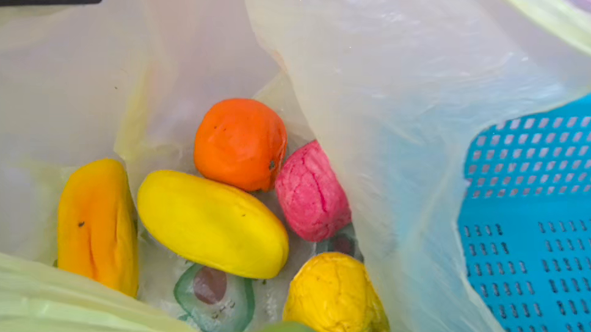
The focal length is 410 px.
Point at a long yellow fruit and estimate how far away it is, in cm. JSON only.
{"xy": [97, 223], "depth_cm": 29.9}
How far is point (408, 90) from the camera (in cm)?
15.8
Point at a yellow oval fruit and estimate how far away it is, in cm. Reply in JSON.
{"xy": [207, 221], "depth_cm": 29.5}
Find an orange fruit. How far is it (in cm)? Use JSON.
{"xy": [240, 142], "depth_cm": 31.8}
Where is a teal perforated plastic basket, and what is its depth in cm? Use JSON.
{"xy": [578, 269], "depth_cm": 32.7}
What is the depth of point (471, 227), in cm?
34.4
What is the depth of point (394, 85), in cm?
16.0
